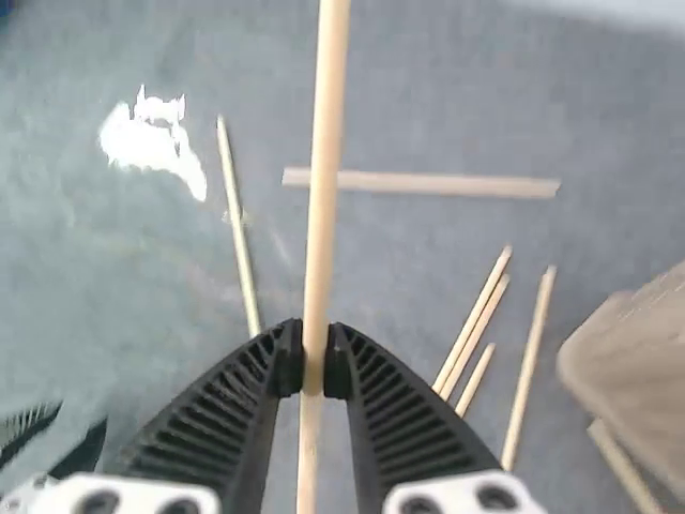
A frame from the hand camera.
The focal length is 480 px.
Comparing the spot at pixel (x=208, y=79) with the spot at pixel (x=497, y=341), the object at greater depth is the spot at pixel (x=208, y=79).
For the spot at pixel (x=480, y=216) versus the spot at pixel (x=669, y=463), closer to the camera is the spot at pixel (x=669, y=463).
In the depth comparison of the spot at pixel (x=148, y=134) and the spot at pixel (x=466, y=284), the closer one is the spot at pixel (x=466, y=284).
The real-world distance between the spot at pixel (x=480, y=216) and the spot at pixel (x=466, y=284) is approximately 1.9 inches.
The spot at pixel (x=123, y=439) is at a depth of 12.4 inches.
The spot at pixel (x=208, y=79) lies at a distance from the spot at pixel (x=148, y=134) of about 2.6 inches.
